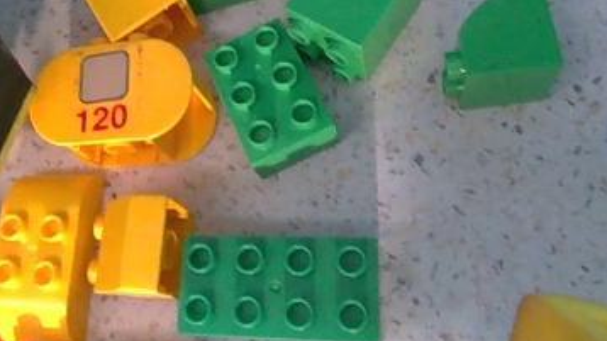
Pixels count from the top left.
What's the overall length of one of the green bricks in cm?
6.2 cm

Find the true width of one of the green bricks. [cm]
3.1 cm

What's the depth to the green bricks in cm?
20.9 cm

